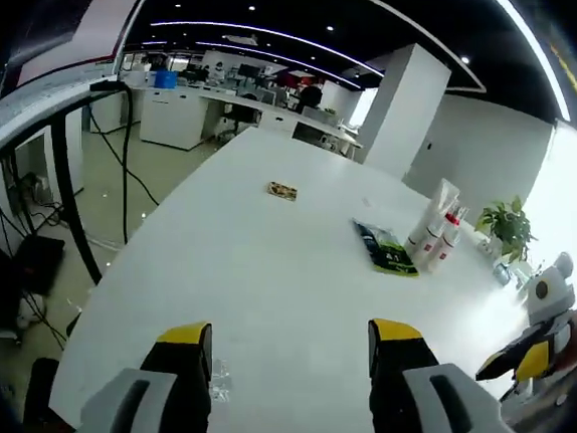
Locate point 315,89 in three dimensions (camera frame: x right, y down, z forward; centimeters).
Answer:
(52.4, -250.3, 363.7)

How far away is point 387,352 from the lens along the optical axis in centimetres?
6.7

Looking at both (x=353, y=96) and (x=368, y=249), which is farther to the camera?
(x=353, y=96)

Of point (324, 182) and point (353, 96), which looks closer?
point (324, 182)

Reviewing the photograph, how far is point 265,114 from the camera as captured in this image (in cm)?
211.7

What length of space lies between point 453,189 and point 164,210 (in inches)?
20.62

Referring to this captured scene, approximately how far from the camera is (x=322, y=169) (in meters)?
0.721

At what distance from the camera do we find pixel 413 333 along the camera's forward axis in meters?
0.076

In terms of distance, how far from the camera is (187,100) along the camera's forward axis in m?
1.980

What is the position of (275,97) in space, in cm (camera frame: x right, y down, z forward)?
(-22.3, -215.8, 343.0)

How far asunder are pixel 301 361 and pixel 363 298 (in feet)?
0.446

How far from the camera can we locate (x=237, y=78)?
4542 mm

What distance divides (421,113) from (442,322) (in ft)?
9.575

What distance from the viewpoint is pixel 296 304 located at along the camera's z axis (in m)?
0.225

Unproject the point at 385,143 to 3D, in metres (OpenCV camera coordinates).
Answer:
(1.267, -0.974, 2.467)

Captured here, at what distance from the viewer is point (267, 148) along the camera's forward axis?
72.4 centimetres

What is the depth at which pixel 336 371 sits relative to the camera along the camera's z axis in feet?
0.540

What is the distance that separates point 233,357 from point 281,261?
146 millimetres

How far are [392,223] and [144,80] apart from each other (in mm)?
3192

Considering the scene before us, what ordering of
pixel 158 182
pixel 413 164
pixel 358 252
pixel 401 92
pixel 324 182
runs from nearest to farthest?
pixel 358 252
pixel 324 182
pixel 158 182
pixel 401 92
pixel 413 164

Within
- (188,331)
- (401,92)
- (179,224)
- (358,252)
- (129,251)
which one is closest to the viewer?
(188,331)

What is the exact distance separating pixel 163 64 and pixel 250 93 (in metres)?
2.339
